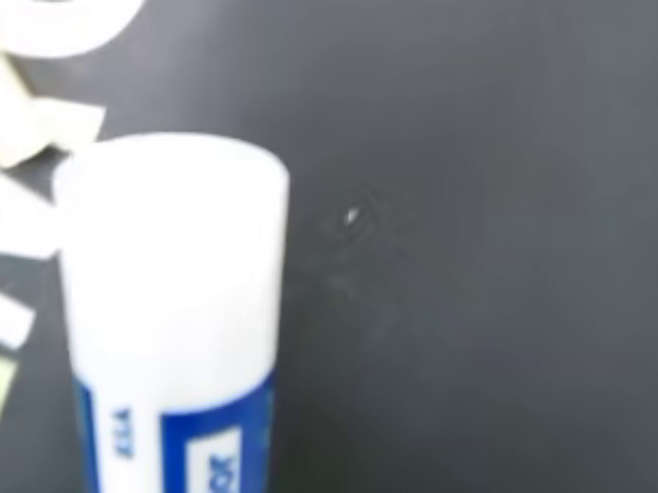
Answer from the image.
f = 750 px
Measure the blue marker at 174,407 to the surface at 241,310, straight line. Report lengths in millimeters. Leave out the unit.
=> 13
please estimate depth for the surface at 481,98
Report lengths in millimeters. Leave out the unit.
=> 127
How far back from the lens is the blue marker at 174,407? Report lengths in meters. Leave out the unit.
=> 0.082
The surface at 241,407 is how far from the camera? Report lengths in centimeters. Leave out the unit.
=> 8.7
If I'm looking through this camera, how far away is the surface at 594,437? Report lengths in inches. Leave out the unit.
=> 6.5
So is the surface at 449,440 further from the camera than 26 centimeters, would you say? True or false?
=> false
